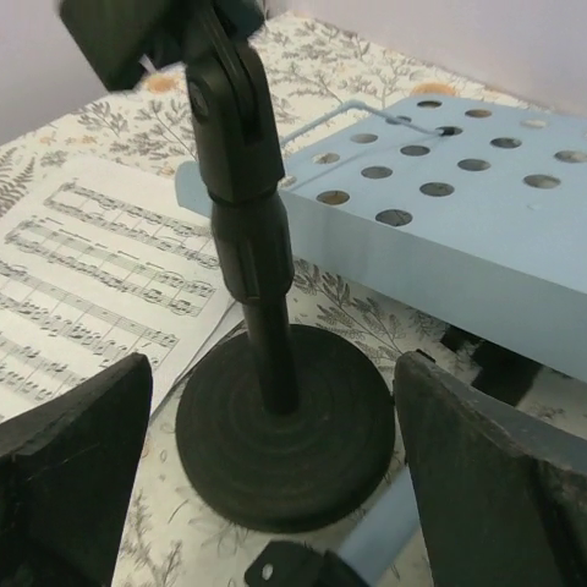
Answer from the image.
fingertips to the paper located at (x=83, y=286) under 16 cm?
no

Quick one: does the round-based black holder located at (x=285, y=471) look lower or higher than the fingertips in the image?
lower

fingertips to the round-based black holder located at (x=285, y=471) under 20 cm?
yes

